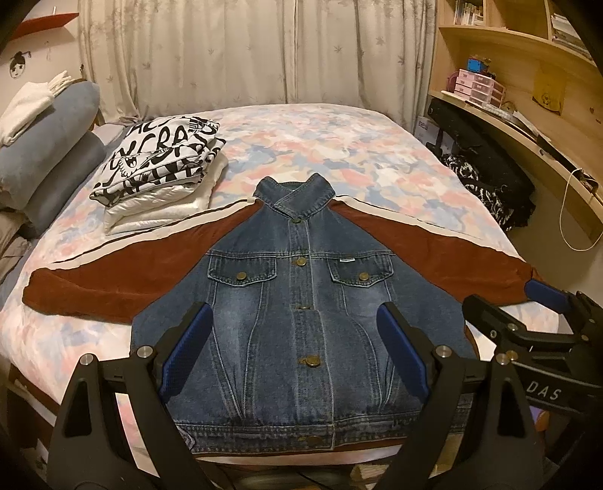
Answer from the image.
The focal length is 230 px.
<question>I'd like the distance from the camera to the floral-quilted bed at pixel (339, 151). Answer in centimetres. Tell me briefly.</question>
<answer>About 77.3 cm.</answer>
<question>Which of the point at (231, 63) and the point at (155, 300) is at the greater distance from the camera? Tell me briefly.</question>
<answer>Probably the point at (231, 63).</answer>
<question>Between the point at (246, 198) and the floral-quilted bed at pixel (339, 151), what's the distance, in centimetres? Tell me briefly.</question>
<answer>Estimated: 42.1 cm.</answer>
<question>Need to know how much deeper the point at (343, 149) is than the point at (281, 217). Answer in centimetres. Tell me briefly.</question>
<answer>32.3 cm.</answer>
